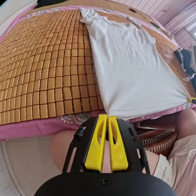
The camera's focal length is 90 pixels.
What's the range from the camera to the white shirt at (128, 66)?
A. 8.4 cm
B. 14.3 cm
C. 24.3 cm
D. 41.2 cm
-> D. 41.2 cm
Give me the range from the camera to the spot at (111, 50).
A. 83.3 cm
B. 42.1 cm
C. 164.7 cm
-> B. 42.1 cm
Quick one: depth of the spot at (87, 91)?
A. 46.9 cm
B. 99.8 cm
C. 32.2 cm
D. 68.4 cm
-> C. 32.2 cm
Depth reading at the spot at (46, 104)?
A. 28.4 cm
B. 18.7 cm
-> A. 28.4 cm
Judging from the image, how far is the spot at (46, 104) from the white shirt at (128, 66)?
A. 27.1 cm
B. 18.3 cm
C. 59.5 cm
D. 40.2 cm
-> D. 40.2 cm
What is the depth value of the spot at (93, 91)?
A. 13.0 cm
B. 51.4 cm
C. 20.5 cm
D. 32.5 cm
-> D. 32.5 cm
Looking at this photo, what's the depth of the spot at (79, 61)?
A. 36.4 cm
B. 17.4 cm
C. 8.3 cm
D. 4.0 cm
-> A. 36.4 cm
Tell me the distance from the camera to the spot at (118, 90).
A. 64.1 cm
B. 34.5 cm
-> B. 34.5 cm
